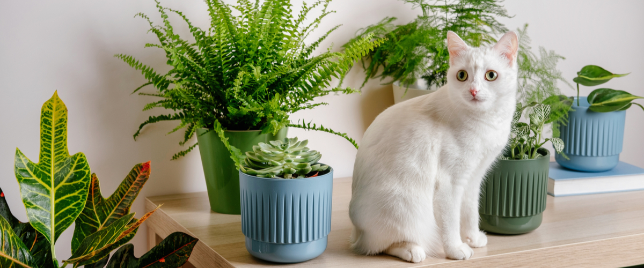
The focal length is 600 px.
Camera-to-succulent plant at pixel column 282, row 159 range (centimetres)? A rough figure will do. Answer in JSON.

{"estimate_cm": 86}

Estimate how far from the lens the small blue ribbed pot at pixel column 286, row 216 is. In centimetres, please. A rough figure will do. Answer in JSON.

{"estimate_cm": 84}

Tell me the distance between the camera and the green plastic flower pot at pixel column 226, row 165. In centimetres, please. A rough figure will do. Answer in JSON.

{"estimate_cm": 106}

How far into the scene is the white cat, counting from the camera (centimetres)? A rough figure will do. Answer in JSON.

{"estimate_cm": 89}

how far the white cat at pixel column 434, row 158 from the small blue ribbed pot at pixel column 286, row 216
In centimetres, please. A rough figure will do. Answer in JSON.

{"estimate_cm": 24}

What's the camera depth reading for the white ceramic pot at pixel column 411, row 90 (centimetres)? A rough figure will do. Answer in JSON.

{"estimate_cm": 126}

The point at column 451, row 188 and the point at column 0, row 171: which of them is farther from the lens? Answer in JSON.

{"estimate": "point at column 0, row 171"}

